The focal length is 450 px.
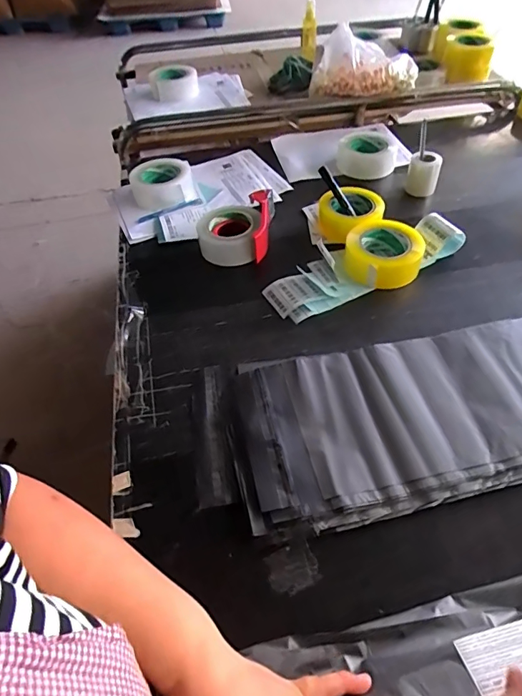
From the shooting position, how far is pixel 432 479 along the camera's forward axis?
512mm

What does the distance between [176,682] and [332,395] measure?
357mm

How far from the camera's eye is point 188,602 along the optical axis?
354 millimetres

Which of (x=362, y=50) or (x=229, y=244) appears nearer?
(x=229, y=244)

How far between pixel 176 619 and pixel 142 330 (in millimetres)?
451

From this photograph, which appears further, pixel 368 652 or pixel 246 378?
pixel 246 378

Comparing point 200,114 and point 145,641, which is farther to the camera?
point 200,114

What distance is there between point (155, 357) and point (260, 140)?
76.6cm

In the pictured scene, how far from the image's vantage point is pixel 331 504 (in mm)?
496

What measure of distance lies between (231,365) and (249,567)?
265mm

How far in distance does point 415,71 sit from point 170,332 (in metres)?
0.885

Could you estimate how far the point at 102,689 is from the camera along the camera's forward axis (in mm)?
241

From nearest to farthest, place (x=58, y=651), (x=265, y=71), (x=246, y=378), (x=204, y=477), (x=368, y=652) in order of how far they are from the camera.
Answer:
(x=58, y=651)
(x=368, y=652)
(x=204, y=477)
(x=246, y=378)
(x=265, y=71)

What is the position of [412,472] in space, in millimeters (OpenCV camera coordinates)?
(173, 142, 517)

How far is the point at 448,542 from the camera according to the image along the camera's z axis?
0.482 metres

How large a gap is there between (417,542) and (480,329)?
330 mm

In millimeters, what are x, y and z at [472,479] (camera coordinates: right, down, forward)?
(239, 149, 513)

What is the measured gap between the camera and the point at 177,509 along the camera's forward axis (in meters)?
0.515

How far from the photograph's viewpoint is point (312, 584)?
459mm

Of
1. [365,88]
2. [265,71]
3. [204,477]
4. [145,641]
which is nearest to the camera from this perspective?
[145,641]

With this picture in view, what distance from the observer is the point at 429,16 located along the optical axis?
4.233 feet

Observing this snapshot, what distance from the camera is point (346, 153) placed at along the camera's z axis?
99.6cm

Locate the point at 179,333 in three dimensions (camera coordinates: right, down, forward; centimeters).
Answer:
(-12.5, -2.2, 69.0)
